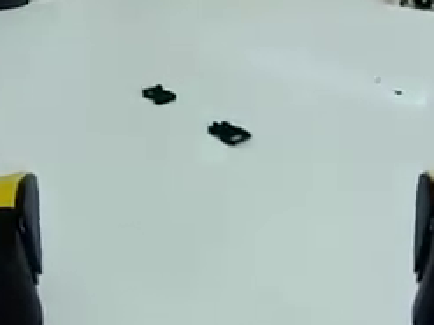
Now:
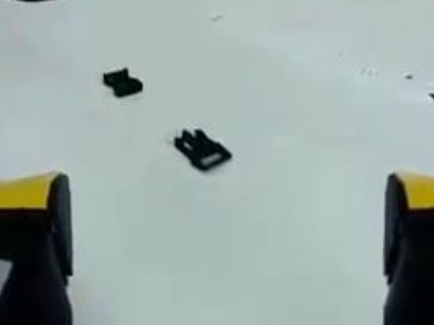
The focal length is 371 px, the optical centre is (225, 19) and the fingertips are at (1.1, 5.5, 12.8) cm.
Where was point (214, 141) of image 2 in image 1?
[241, 129]
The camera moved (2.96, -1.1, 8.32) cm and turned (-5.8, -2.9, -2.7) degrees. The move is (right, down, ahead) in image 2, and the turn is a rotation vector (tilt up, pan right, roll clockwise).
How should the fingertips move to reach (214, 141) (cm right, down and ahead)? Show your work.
Same point in image 1: (241, 129)
Lens distortion: small
With the camera's turn undone = (241, 129) rotated by (5.8, 2.9, 2.7) degrees = (255, 91)
Disparity in y = 91 − 141 = -50 px
Pixels from centre = 91 − 19 = 72 px
Depth = (focal length × move down − pixels from centre × move ahead) / disparity = (371 × (-1.1) − 72 × 8.32) / (-50) = (-408.1 − 599.04) / (-50) = -1007.14 / (-50) = 20.1 cm
Right of the camera ≈ -0.6 cm
Down from the camera ≈ 7.0 cm
From the fingertips = (right, down, depth) − fingertips = (-0.6, 7.0, 20.1) − (1.1, 5.5, 12.8) = (-1.7, 1.5, 7.3) cm
Between the fingers? no
